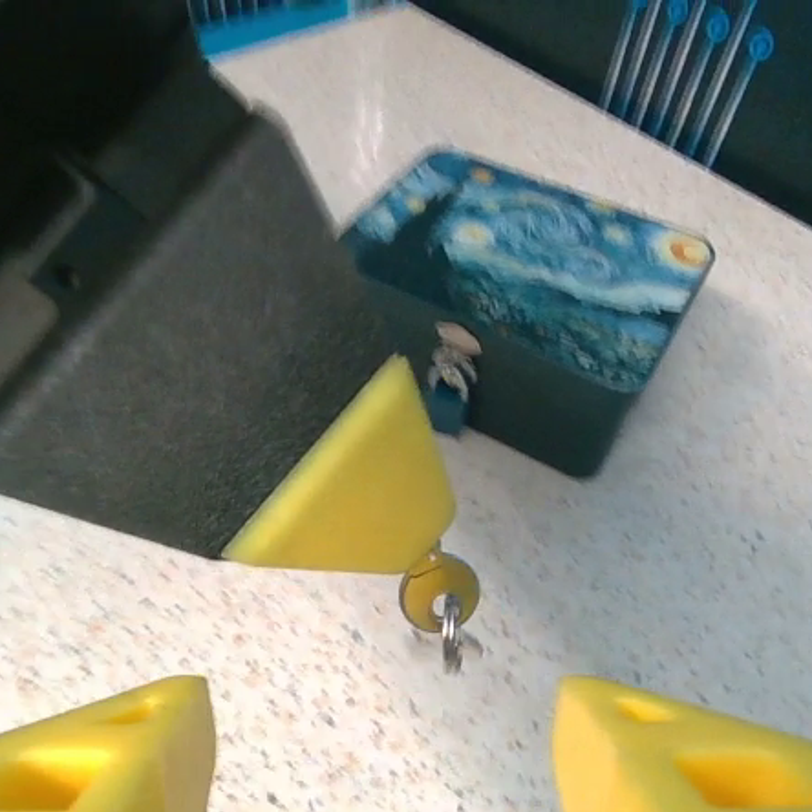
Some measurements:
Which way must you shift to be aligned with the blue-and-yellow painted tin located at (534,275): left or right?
right
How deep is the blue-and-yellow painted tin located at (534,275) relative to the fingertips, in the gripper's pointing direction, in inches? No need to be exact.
11 inches
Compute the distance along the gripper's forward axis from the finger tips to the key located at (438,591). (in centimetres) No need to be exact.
3 centimetres
